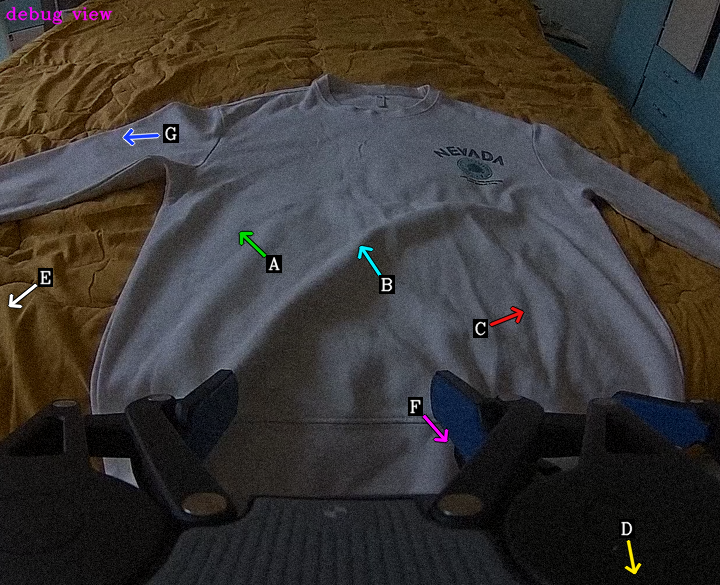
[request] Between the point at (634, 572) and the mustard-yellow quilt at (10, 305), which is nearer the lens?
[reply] The point at (634, 572).
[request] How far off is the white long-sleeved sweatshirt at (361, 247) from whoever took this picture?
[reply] Around 0.349 meters.
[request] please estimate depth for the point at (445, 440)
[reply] Around 0.262 meters.
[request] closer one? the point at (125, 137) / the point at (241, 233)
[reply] The point at (241, 233).
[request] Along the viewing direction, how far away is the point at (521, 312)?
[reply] Around 0.333 meters.
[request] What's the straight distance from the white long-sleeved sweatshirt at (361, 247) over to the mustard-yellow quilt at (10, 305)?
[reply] Around 0.288 meters.
